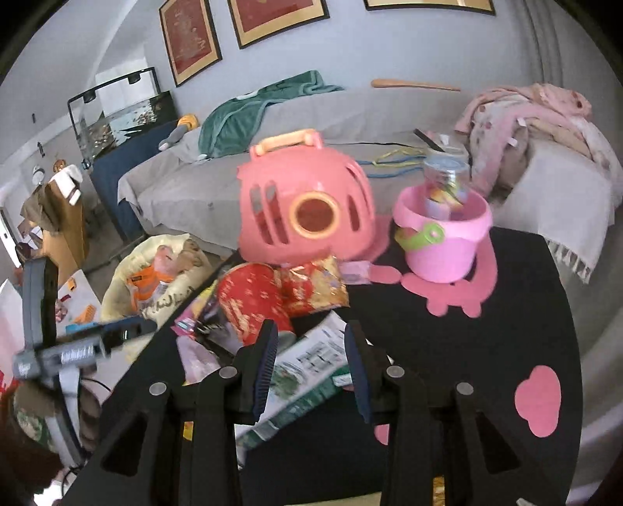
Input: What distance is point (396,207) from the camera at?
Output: 247 mm
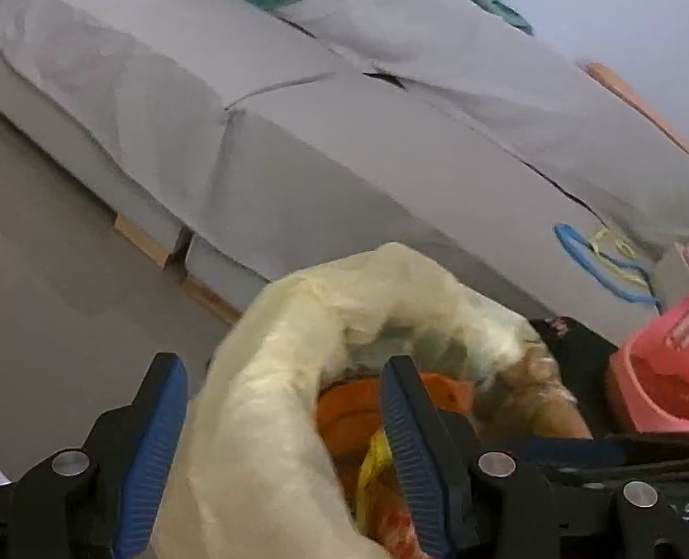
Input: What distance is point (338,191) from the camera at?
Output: 721 mm
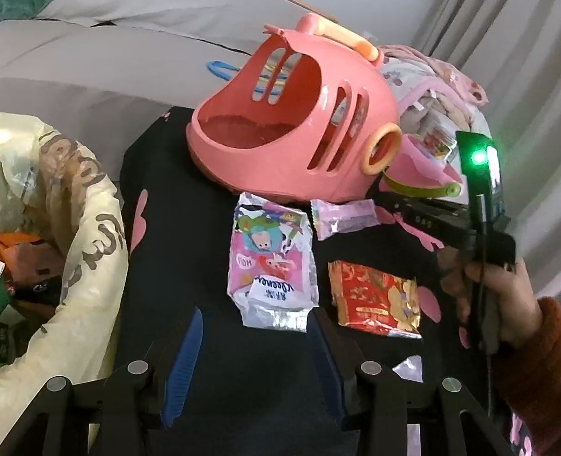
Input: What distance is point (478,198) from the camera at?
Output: 194 mm
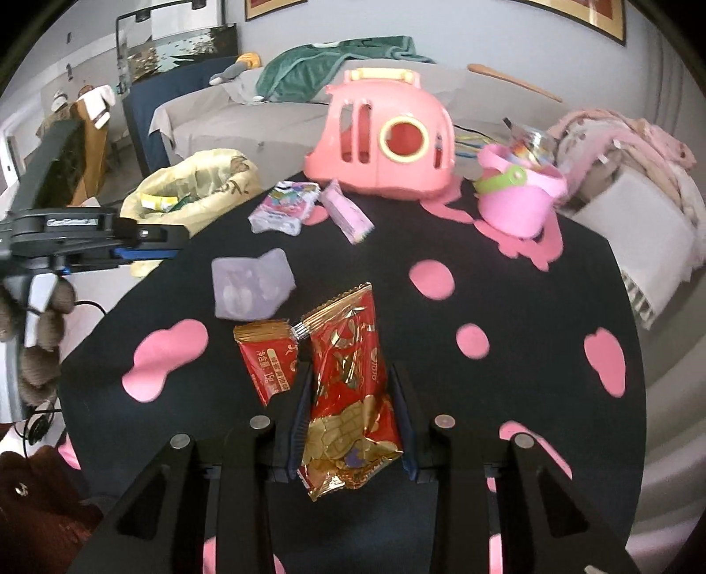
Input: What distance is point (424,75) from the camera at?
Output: 867 mm
